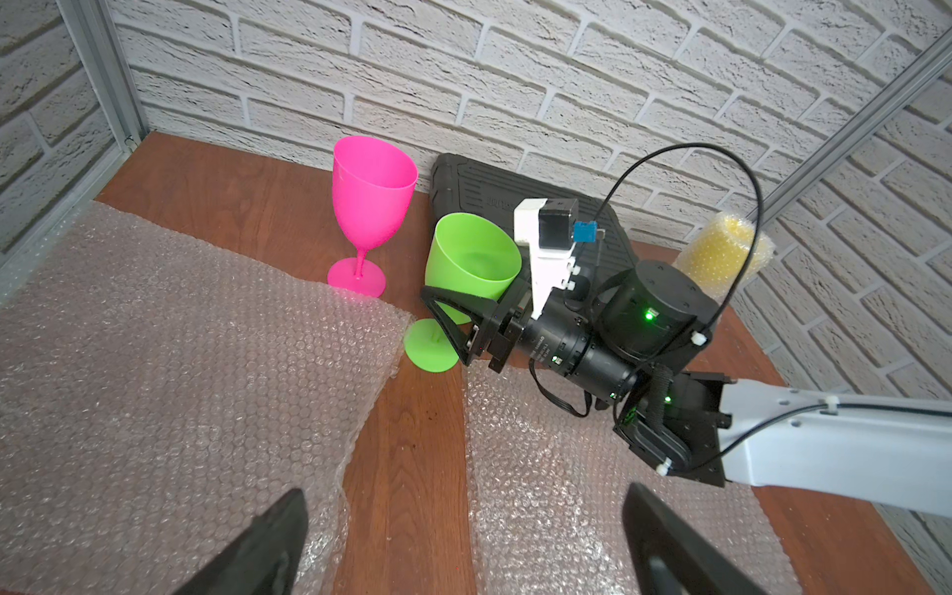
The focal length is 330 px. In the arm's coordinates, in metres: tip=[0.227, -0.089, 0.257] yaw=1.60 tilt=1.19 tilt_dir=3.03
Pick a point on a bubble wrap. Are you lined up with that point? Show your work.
Bubble wrap: pixel (193, 375)
Spot straight below the gripper: (375, 565)
Error right in the image ≈ -0.186 m
Error up in the image ≈ 0.127 m
Image right, in the arm's axes = (cos(yaw), sin(yaw)) = (cos(1.60), sin(1.60)) = (-0.029, 1.000)
Image up, in the arm's axes = (-sin(yaw), cos(yaw)) = (-1.000, -0.029)
Move = error right · image right + error up · image up = -0.186 · (-0.029, 1.000) + 0.127 · (-1.000, -0.029) = (-0.122, -0.190) m
Target = tip + move = (0.227, -0.089) + (-0.122, -0.190) = (0.105, -0.279) m
Distance to move = √((-0.122)² + (-0.190)²) = 0.226 m
Lined up (within 0.02 m)? 0.226 ≥ 0.02, so no
